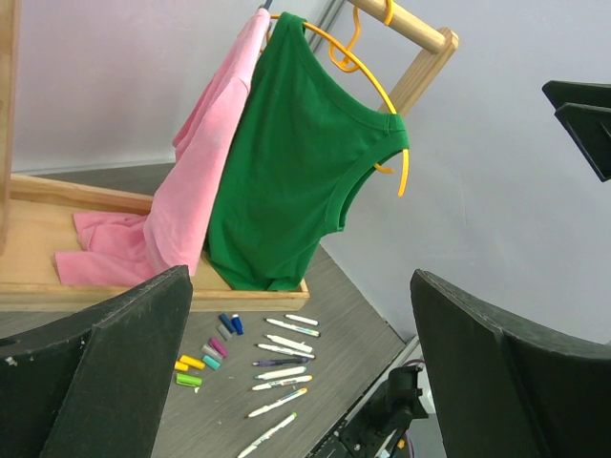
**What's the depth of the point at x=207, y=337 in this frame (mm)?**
673 mm.

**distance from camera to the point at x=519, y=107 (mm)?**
735 mm.

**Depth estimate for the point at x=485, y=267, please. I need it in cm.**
83.9 cm.

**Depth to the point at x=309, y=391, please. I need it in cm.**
70.9 cm.

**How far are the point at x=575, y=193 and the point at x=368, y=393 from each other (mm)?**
570 mm.

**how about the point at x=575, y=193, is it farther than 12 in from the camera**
Yes.

